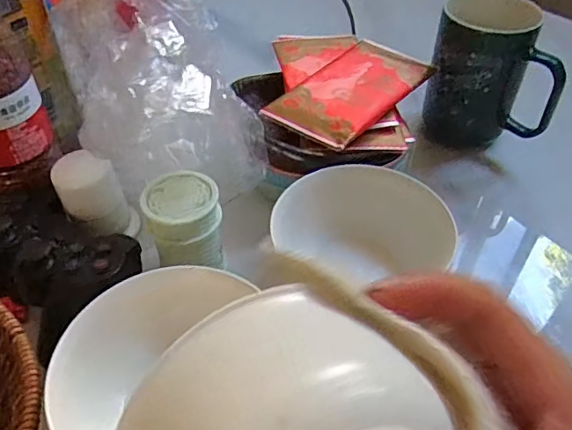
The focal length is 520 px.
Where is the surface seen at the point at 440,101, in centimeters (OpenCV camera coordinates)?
(14.0, -10.3, 46.9)

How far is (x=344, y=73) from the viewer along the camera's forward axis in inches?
16.81

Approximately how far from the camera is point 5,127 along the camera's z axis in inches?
14.18

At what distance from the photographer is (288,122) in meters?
0.385

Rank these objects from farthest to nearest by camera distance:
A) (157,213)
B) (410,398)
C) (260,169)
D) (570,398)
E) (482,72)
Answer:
(482,72), (260,169), (157,213), (570,398), (410,398)

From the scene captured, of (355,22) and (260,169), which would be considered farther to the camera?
(355,22)

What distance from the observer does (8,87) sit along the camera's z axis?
350 mm

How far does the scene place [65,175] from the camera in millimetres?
369

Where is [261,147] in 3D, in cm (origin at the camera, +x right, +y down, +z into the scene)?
(-1.8, -4.9, 37.6)

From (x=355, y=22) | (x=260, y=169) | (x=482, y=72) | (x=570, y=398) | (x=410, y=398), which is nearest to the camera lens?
(x=410, y=398)

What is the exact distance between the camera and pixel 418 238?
34.6 centimetres

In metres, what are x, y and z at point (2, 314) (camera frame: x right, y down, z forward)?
(-0.155, 0.054, 0.282)

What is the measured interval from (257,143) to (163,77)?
10.0cm

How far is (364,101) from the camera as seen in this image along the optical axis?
1.289 ft

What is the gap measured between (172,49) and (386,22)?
429 mm

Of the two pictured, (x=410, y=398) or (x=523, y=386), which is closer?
(x=410, y=398)

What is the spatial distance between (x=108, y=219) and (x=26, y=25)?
0.162 m

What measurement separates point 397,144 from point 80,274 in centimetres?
24.1

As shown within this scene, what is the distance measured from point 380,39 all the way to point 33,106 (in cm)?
40.9

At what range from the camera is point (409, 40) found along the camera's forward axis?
599mm

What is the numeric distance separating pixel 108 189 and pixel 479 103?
312 millimetres

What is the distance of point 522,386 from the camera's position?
6.55 inches

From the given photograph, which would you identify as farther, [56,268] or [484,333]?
[56,268]
